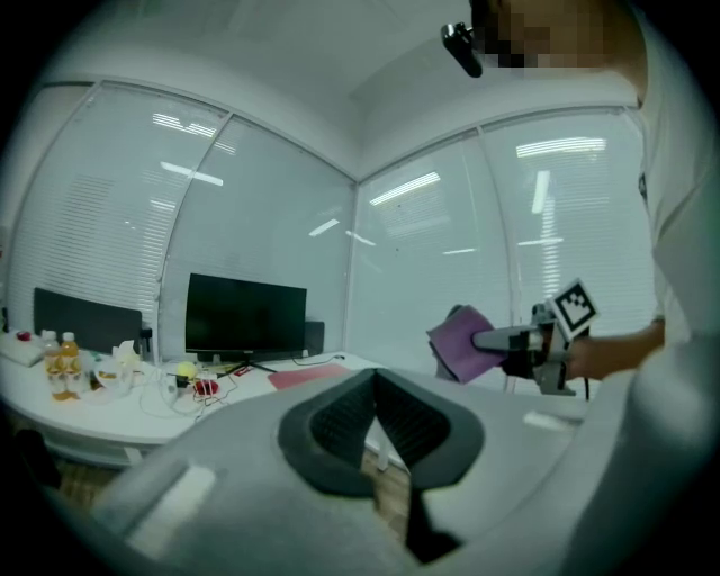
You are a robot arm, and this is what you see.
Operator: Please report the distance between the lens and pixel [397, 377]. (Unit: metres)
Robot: About 0.09 m.
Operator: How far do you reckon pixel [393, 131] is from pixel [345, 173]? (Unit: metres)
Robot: About 0.69 m.
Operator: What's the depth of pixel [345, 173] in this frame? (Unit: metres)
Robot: About 1.50 m.
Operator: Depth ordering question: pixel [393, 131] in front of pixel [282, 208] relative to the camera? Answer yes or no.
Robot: No.
